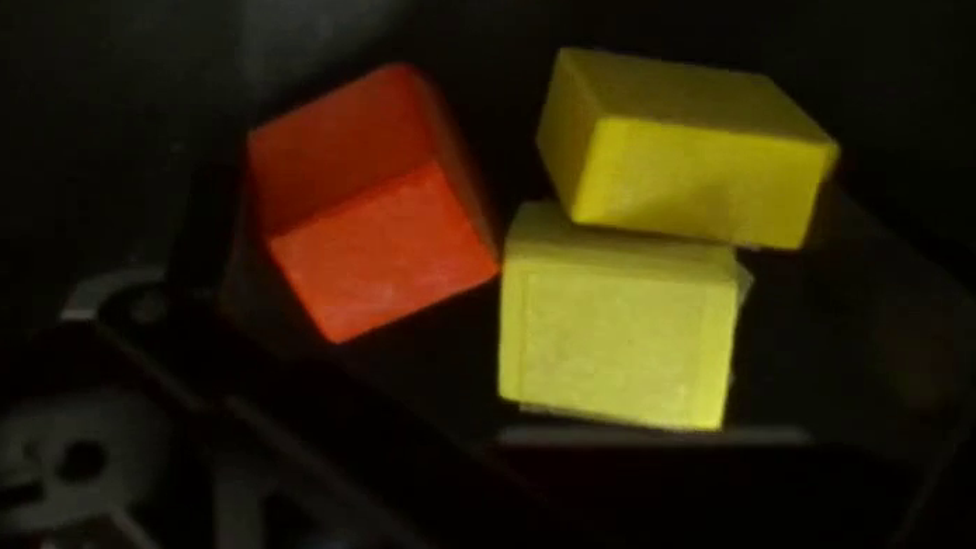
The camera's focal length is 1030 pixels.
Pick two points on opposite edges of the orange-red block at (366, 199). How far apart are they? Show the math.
True span ≈ 3.6 cm
Edges: (323, 97), (414, 310)
Span in pixels = sqrt((414 - 323)^2 + (310 - 97)^2) = 232 px
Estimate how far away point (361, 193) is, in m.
0.143
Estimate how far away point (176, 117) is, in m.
0.162
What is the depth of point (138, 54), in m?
0.154
